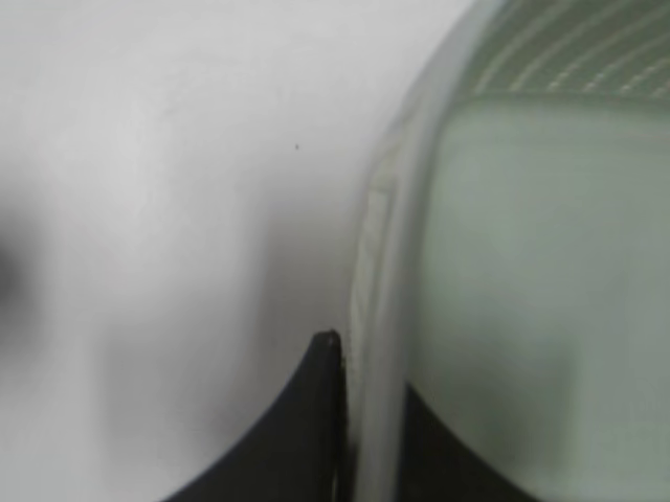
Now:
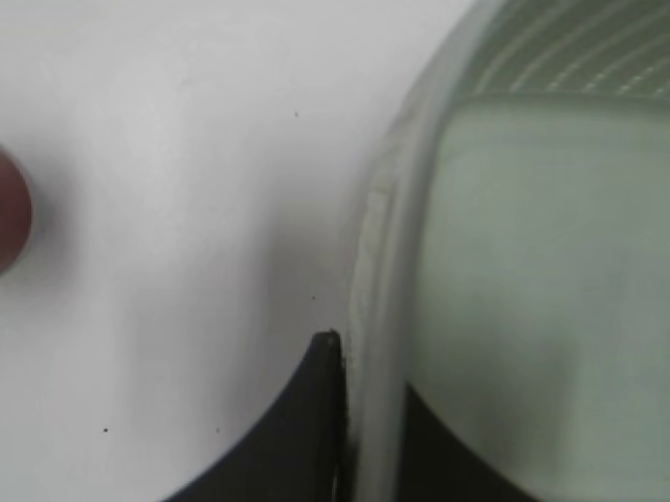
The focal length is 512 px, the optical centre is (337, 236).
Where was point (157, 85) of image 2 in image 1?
[128, 114]
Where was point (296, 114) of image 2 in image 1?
[288, 143]
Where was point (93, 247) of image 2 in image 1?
[56, 301]
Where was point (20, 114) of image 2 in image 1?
out of view
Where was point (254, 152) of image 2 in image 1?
[241, 187]
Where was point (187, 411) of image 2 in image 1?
[168, 486]
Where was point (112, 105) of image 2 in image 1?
[76, 138]
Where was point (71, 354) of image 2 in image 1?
[33, 423]
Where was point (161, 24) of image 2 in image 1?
[132, 45]
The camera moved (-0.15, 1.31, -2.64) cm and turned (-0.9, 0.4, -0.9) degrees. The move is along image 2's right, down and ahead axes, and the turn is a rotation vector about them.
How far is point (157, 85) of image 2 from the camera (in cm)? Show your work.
In image 1: (128, 114)
Lens distortion: small
With the camera's turn undone = (128, 114) rotated by (0.9, -0.4, 0.9) degrees = (125, 102)
Disparity in x = 125 - 157 = -32 px
Pixels from centre = 125 - 337 = -212 px
Depth = (focal length * move right - pixels from centre * move ahead) / disparity = (512 * (-0.15) - (-212) * (-2.64)) / (-32) = (-76.8 - 559.68) / (-32) = -636.48 / (-32) = 19.9 cm
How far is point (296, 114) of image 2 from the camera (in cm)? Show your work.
In image 1: (288, 143)
Lens distortion: small
With the camera's turn undone = (288, 143) rotated by (0.9, -0.4, 0.9) degrees = (286, 134)
Disparity in y = 134 - 114 = 20 px
Pixels from centre = 134 - 236 = -102 px
Depth = (focal length * move down - pixels from centre * move ahead) / disparity = (512 * 1.31 - (-102) * (-2.64)) / 20 = (670.72 - 269.28) / 20 = 401.44 / 20 = 20.1 cm
